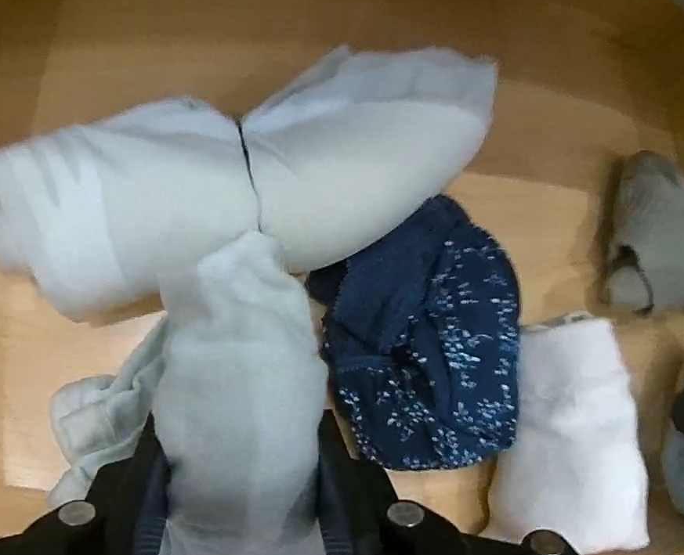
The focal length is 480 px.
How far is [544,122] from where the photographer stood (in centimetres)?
22.1

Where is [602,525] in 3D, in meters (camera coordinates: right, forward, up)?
(0.103, 0.145, -0.089)

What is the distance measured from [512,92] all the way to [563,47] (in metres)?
0.065

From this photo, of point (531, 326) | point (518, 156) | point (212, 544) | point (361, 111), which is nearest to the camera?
point (212, 544)

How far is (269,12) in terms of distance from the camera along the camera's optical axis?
196 mm

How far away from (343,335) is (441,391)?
0.130ft

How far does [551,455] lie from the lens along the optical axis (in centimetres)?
16.0

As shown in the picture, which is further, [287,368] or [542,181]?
[542,181]

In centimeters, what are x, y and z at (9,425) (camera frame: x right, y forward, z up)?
(-12.0, 14.1, -5.6)

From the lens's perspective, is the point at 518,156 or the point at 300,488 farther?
the point at 518,156

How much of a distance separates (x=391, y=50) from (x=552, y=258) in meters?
0.119

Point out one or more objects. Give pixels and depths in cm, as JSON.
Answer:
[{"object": "pale blue underwear roll", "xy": [240, 380], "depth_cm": 9.9}, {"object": "white sock", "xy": [573, 434], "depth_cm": 15.6}]

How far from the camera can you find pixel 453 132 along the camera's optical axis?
0.152 metres

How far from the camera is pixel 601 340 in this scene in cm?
15.8

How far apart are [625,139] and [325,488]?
9.97 inches

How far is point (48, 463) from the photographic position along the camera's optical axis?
143 millimetres

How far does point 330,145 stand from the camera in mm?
140

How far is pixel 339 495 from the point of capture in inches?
3.35
